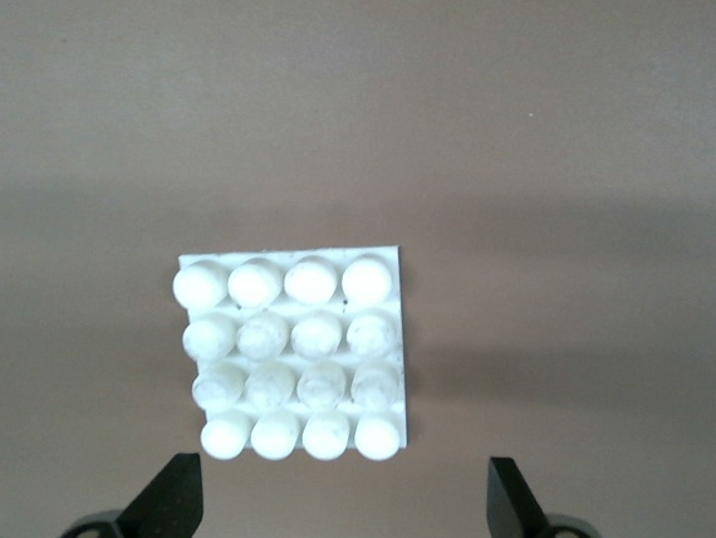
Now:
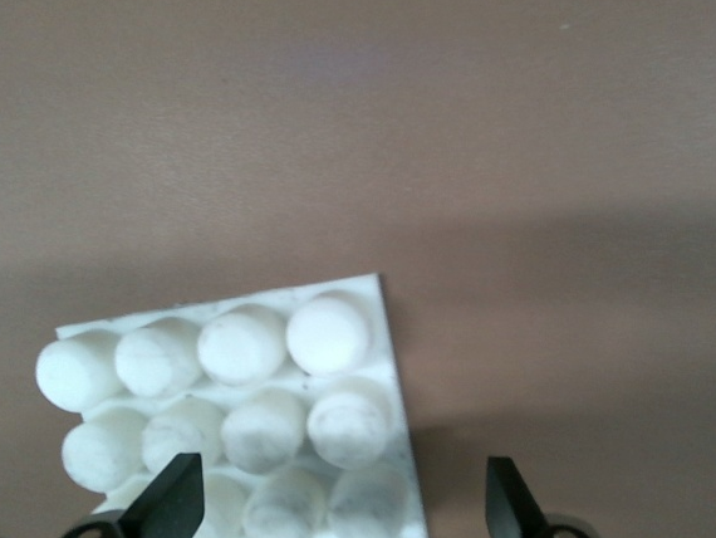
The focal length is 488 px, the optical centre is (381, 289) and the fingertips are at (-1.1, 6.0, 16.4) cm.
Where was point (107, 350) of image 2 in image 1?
[220, 274]
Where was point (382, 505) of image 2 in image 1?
[386, 384]
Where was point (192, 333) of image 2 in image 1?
[278, 270]
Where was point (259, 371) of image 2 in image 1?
[322, 298]
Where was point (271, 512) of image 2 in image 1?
[318, 383]
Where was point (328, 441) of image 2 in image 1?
[359, 344]
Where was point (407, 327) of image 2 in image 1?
[412, 281]
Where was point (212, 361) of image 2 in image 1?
[294, 288]
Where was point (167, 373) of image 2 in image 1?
[265, 293]
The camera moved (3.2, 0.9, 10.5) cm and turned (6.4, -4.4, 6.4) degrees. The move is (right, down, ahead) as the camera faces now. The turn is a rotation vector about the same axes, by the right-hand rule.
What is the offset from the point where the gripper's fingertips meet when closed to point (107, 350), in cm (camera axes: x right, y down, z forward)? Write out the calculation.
Match in image 1: (220, 274)
Lens distortion: small
Corrected for the turn = (220, 274) rotated by (-6.4, 4.4, -6.4) degrees = (262, 344)
Shift in x = 262 - 107 = 155 px
Pixels from centre = 262 - 381 = -119 px
Depth = (focal length * move right - pixels from centre * move ahead) / shift = (488 * 3.2 - (-119) * 10.5) / 155 = (1561.6 - (-1249.5)) / 155 = 2811.1 / 155 = 18.1 cm
Right of the camera = (x - centre x) * depth / focal length = (107 - 381) * 18.1 / 488 = -10.2 cm
Down from the camera = (y - centre y) * depth / focal length = (350 - 289) * 18.1 / 488 = 2.3 cm
Offset = (right, down, depth) - fingertips = (-10.2, 2.3, 18.1) - (-1.1, 6.0, 16.4) = (-9.1, -3.7, 1.7) cm
Between the fingers? no
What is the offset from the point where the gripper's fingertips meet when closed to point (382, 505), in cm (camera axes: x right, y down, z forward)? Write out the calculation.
Match in image 1: (386, 384)
Lens distortion: small
Corrected for the turn = (386, 384) rotated by (-6.4, 4.4, -6.4) degrees = (438, 439)
Shift in y = 439 - 505 = -66 px
Pixels from centre = 439 - 289 = 150 px
Depth = (focal length * move down - pixels from centre * move ahead) / shift = (488 * 0.9 - 150 * 10.5) / (-66) = (439.2 - 1575) / (-66) = -1135.8 / (-66) = 17.2 cm
Right of the camera = (x - centre x) * depth / focal length = (382 - 381) * 17.2 / 488 = 0.0 cm
Down from the camera = (y - centre y) * depth / focal length = (505 - 289) * 17.2 / 488 = 7.6 cm
Offset = (right, down, depth) - fingertips = (0.0, 7.6, 17.2) - (-1.1, 6.0, 16.4) = (1.1, 1.6, 0.8) cm
Between the fingers? no
